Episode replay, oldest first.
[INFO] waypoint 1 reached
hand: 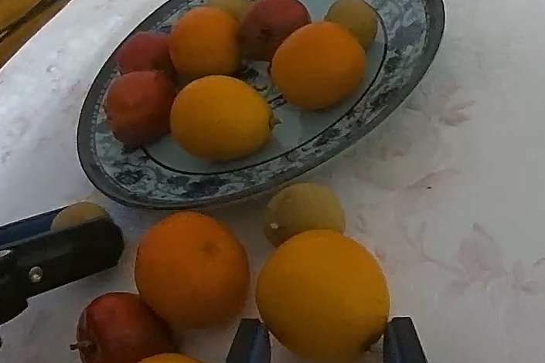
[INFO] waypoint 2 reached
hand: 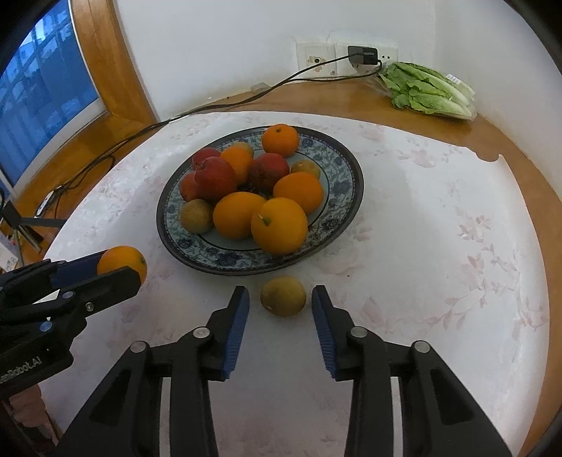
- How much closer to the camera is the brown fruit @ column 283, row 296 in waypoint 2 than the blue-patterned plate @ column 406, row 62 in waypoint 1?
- 0.06 m
